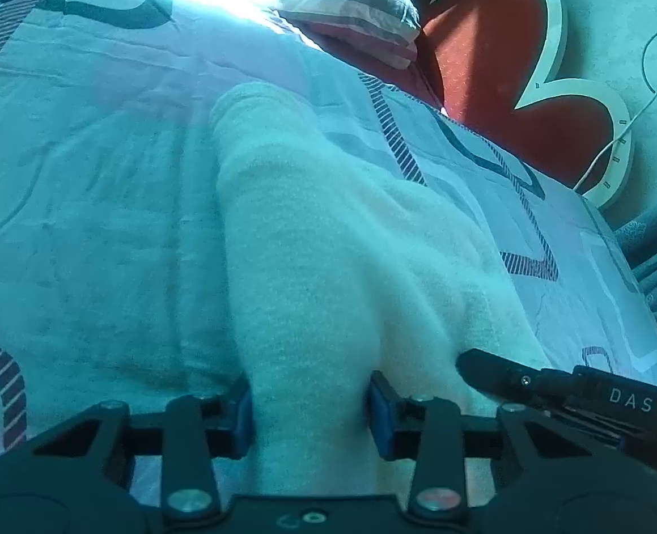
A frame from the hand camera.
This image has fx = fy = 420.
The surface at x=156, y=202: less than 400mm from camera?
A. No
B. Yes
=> B. Yes
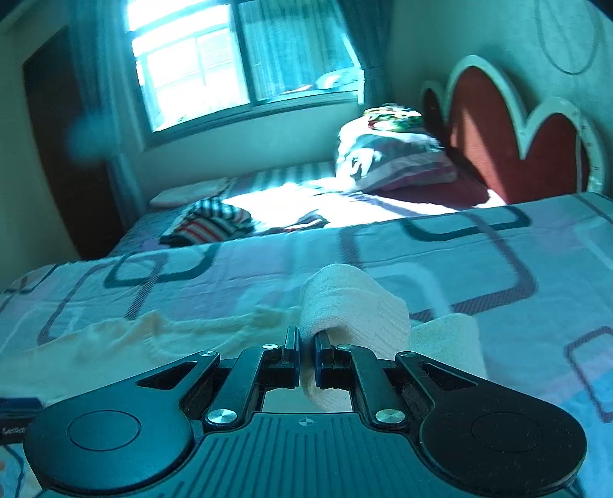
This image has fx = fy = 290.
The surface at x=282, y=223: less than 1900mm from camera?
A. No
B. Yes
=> B. Yes
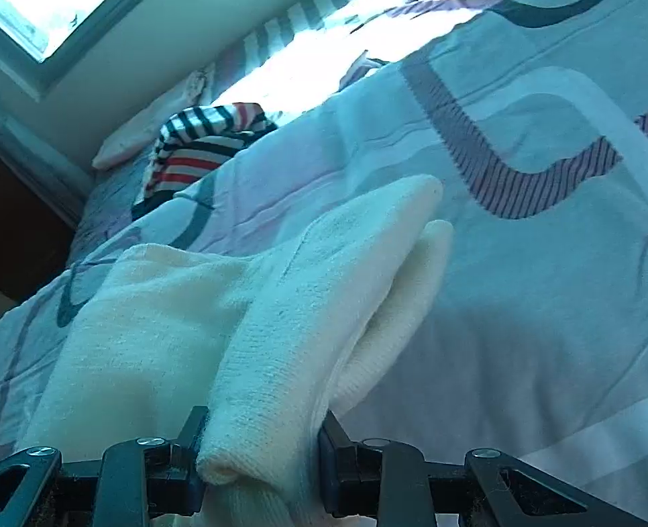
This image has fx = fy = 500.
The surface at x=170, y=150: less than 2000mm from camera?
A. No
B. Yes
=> B. Yes
